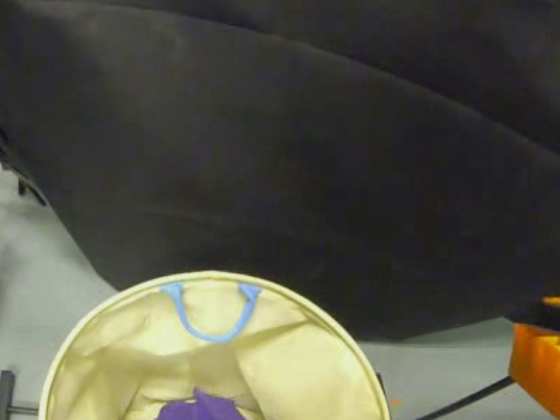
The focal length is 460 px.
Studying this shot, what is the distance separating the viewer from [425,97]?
532 mm

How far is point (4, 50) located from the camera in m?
0.507

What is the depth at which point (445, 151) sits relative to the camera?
57.6 cm

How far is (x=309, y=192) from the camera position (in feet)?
2.079

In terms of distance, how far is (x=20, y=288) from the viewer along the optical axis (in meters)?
0.790

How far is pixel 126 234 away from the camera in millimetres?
720

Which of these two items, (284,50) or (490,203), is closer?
(284,50)

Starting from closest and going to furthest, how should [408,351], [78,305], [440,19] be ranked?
1. [440,19]
2. [78,305]
3. [408,351]

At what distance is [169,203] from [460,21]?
0.498 m

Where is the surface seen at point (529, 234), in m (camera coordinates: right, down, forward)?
(0.380, 0.033, 0.609)

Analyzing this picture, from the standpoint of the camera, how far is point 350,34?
0.487 m

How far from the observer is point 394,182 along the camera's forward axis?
611 millimetres

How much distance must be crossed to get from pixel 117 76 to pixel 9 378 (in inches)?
24.69

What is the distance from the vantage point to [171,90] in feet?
1.792

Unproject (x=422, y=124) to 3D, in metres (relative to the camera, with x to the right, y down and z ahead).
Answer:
(0.185, -0.126, 0.555)

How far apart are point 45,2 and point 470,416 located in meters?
1.153

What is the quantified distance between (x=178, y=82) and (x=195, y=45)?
0.197ft

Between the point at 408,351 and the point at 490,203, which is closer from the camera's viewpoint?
the point at 490,203

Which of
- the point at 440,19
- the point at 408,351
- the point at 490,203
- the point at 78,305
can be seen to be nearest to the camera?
the point at 440,19

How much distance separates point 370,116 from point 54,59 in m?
0.421

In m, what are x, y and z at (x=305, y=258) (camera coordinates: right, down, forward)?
(0.042, 0.088, 0.717)

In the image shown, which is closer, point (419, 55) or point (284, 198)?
point (419, 55)

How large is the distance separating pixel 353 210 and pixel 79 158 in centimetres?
41.6
